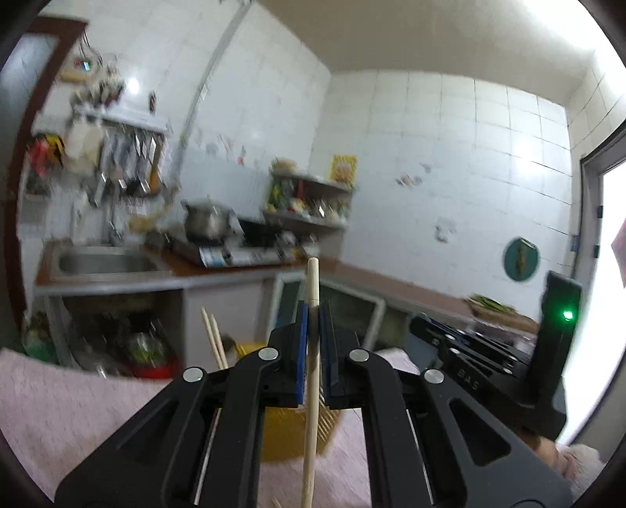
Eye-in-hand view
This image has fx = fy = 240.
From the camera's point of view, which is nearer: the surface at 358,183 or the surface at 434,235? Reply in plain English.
The surface at 434,235 is closer to the camera.
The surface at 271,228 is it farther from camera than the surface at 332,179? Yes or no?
no
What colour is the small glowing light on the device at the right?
The glowing light is green.
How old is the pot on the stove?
Can't tell from the photo.
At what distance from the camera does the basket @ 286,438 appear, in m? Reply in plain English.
It's roughly 0.24 m from the lens.
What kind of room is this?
It is a kitchen with a sink, a stove and tiled walls.
